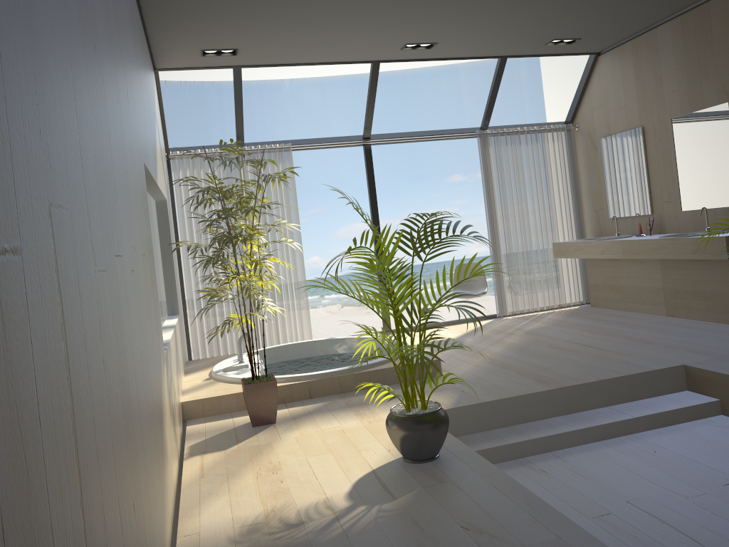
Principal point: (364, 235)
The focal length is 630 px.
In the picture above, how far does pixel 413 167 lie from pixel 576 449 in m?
14.1

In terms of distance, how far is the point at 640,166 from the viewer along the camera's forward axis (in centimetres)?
629

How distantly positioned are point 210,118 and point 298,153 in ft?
8.04

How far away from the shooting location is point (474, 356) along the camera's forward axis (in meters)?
5.14

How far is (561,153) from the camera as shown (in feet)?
23.7

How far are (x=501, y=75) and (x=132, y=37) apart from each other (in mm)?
4317

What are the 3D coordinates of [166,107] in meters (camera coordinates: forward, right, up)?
(15.81, -4.96, 3.20)

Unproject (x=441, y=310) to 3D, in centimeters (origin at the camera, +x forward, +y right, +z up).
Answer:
(1728, 212, -204)

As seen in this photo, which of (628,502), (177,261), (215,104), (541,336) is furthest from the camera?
(215,104)

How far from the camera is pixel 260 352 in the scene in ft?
18.7

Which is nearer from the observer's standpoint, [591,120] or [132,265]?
[132,265]

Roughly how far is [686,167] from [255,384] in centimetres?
436

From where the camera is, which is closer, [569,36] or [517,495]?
[517,495]

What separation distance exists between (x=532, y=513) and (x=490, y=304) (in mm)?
15268

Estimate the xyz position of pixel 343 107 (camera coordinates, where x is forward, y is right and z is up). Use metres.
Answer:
(17.17, -0.57, 3.48)

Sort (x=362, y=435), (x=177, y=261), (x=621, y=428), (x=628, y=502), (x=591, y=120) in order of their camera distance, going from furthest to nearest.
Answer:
(x=591, y=120)
(x=177, y=261)
(x=621, y=428)
(x=362, y=435)
(x=628, y=502)

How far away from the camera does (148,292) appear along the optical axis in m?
2.62

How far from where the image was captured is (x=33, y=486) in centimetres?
77

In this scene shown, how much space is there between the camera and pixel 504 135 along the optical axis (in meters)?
7.03

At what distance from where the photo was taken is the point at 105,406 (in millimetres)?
1326

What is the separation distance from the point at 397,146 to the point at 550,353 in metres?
12.8

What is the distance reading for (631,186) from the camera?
644cm

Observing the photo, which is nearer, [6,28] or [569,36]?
[6,28]
